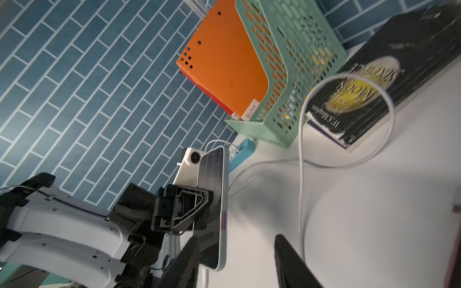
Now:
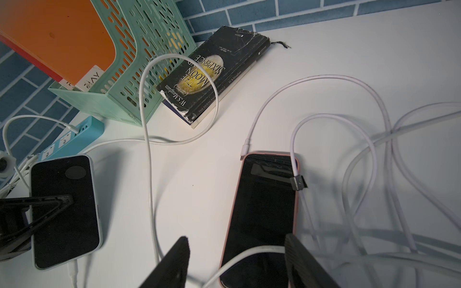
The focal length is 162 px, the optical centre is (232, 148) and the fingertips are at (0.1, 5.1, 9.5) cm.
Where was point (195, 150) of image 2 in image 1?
[352, 178]
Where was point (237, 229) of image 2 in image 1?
out of view
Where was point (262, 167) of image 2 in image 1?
out of view
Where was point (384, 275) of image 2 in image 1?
out of view
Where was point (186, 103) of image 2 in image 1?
[341, 123]
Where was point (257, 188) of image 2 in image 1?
out of view
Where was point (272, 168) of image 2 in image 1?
out of view
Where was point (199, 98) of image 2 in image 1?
[360, 116]
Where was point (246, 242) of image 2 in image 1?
out of view
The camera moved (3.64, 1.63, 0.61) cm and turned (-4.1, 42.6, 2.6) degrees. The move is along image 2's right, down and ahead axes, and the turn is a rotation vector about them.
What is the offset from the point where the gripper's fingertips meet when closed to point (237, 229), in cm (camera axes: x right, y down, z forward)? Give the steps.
In image 1: out of view, so can't triangulate
Estimated depth ≈ 18.8 cm
Right of the camera ≈ 0.5 cm
Down from the camera ≈ 8.7 cm
From the fingertips = (right, down, depth) - fingertips = (0.5, 8.7, 18.8) - (0.1, 5.1, 9.5) = (0.4, 3.6, 9.3) cm
Between the fingers? no
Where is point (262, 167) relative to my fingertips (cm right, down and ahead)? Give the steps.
In image 1: out of view, so can't triangulate
Estimated depth ≈ 21.2 cm
Right of the camera ≈ 3.9 cm
Down from the camera ≈ 2.3 cm
From the fingertips = (right, down, depth) - fingertips = (3.9, 2.3, 21.2) - (0.1, 5.1, 9.5) = (3.8, -2.8, 11.7) cm
Between the fingers? no
